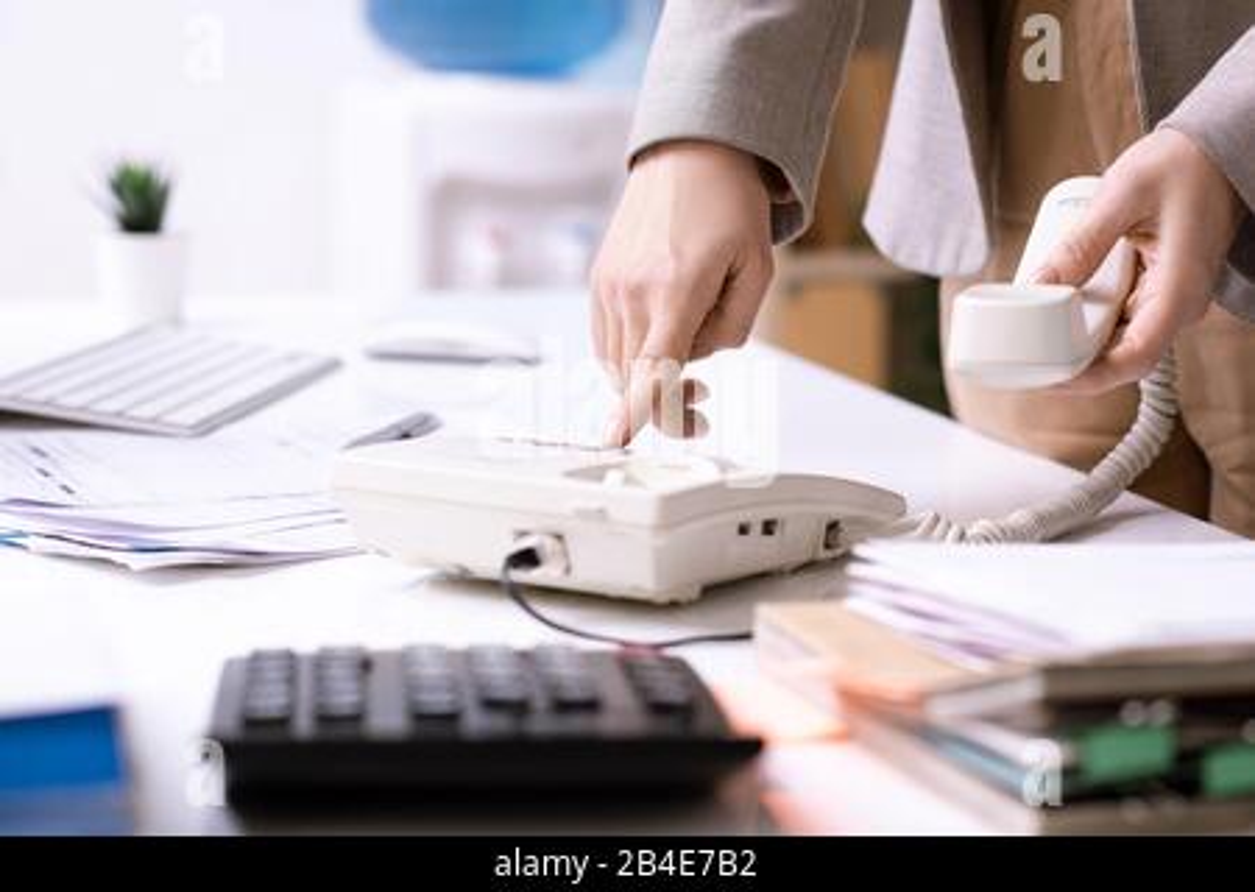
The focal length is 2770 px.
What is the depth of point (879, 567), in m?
0.974
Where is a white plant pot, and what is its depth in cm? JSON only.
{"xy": [140, 277], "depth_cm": 188.1}
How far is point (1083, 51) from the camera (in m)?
1.424
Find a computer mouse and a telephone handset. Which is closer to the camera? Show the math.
Computer mouse: pixel (450, 344), depth ≈ 172.1 cm
Telephone handset: pixel (1041, 310), depth ≈ 110.0 cm
Compare the depths: 110.0 < 172.1
Closer: telephone handset
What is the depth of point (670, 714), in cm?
89.2
